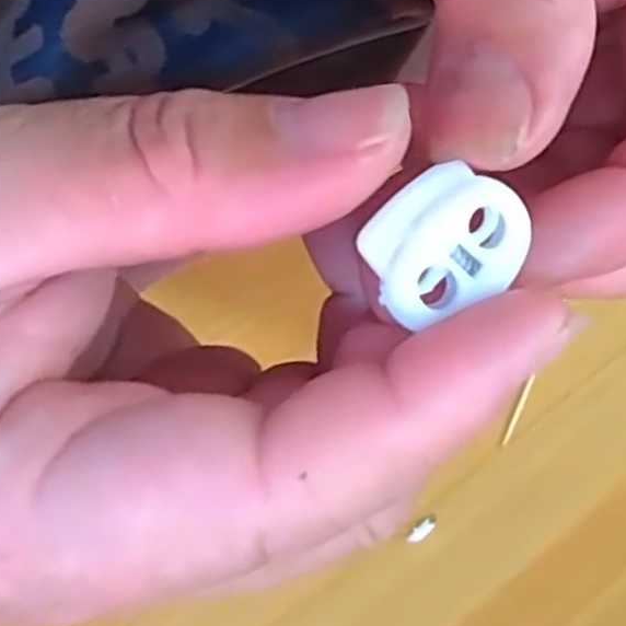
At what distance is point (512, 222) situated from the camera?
3.88 inches

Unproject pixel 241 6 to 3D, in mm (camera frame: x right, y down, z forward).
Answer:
(-16, -72, 182)

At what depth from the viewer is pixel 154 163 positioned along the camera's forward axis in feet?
0.317

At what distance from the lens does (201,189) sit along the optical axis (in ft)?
0.314

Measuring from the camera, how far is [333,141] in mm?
95

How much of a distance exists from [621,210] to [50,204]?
7.1 centimetres

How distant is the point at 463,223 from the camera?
0.322 feet

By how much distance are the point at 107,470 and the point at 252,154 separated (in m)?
0.038

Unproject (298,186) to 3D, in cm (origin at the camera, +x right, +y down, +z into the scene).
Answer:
(-0.1, -1.6, 9.5)

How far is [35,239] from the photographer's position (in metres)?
0.100

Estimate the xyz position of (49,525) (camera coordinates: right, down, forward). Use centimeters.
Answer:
(-2.6, 2.1, 9.1)

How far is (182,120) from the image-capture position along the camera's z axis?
0.097 meters

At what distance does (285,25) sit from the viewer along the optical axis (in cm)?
17.8

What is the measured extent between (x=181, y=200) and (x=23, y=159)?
0.020 m

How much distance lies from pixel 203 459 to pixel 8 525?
0.021 m

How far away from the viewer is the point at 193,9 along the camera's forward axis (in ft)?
0.600
